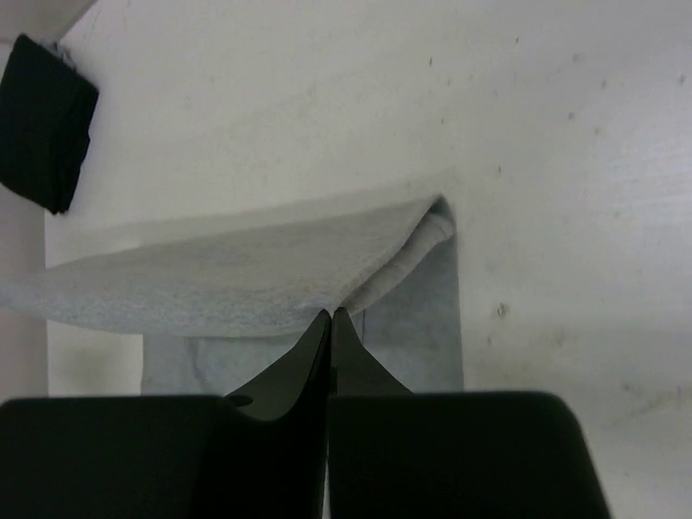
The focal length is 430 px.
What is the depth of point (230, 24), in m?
0.391
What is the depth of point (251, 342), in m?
0.363
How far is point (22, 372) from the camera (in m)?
0.696
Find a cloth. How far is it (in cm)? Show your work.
Pixel: (47, 100)
Endpoints: (20, 194), (61, 58)
Size in the image = √((61 - 20)² + (194 - 58)²) = 142 px
Physical size ≈ 20.3 cm
Distance = focal length × physical size / size in the image = 430 × 20.3 / 142 = 61.5 cm
